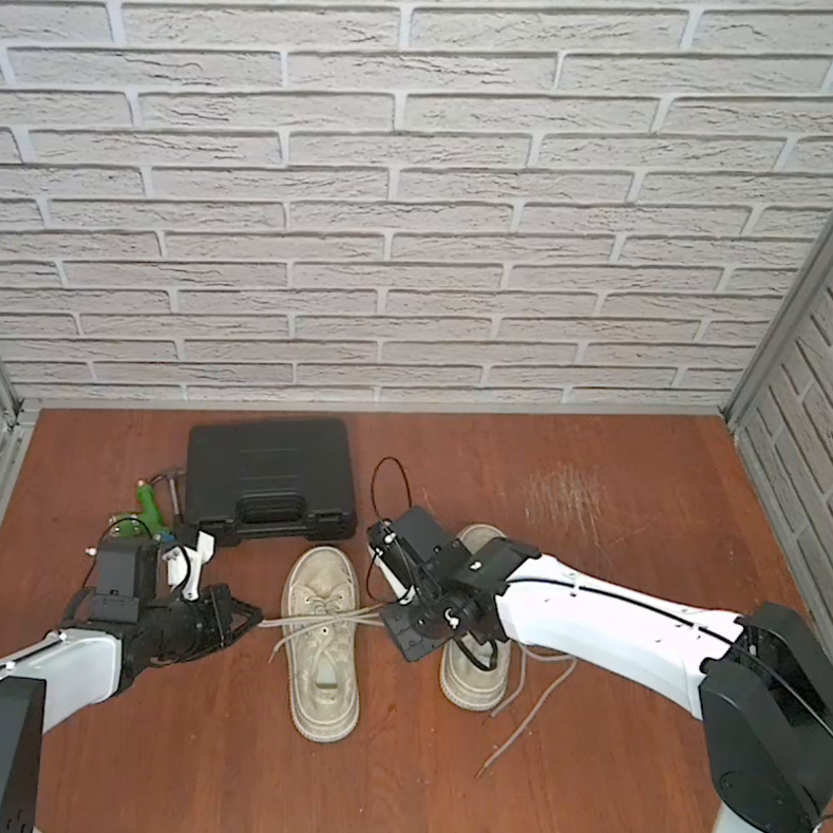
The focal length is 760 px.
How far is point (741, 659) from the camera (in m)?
0.512
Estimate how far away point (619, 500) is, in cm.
112.1
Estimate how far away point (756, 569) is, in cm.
104.8
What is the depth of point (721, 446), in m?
1.195
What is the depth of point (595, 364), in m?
1.208
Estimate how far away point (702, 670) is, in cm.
49.5
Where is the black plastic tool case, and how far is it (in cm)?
(289, 473), 107.8 cm
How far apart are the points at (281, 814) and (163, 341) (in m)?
0.700
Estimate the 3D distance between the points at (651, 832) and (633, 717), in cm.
12.9
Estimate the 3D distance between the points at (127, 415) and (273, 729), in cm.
57.6
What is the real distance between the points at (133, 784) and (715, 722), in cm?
63.4
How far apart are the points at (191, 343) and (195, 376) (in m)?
0.068
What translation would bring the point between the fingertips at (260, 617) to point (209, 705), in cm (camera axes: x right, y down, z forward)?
-6.1, 10.7, 0.1
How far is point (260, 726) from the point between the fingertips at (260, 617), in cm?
12.8
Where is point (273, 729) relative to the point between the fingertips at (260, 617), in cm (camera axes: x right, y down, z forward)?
1.8, 12.8, -2.1
